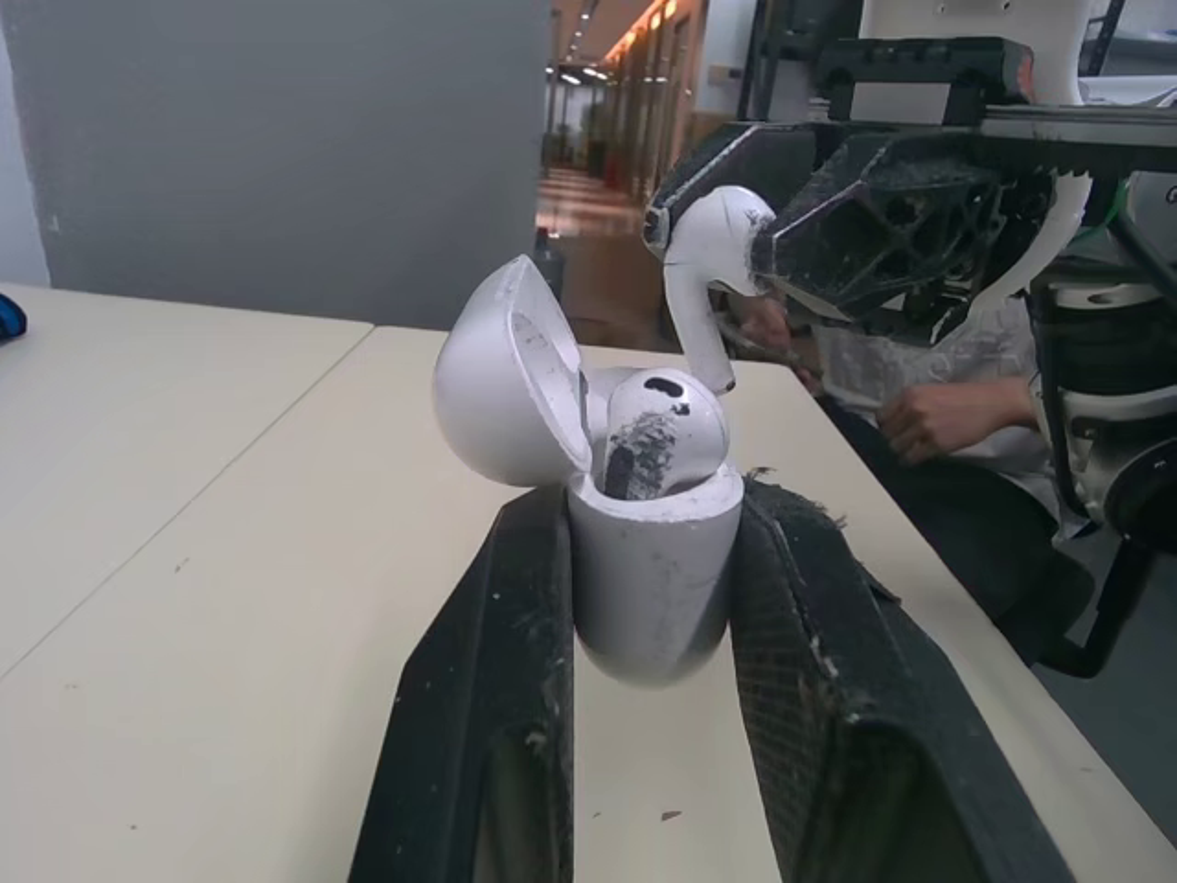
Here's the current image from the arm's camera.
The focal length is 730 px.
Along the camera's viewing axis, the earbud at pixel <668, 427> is 3.2 inches out.
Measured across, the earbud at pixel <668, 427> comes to 0.5 inches.
